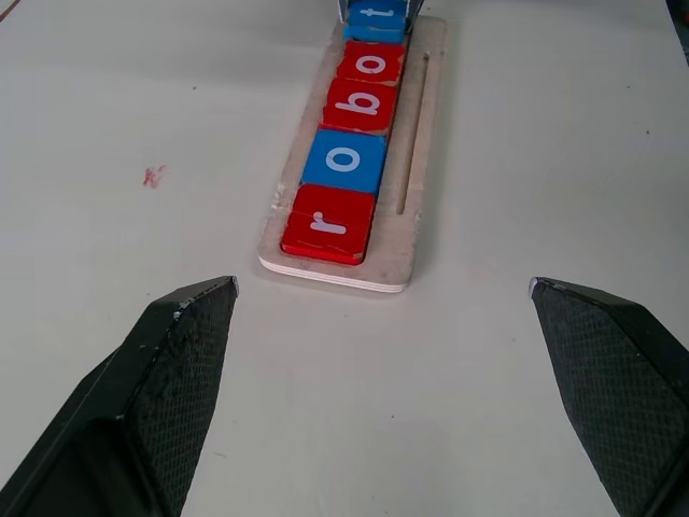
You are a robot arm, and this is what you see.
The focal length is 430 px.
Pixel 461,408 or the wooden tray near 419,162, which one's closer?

pixel 461,408

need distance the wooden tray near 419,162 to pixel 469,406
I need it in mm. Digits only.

101

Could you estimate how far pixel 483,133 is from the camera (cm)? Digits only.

19.7

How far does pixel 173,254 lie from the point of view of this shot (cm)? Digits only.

16.2

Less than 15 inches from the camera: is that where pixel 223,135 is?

Yes

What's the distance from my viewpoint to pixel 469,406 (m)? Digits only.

0.139

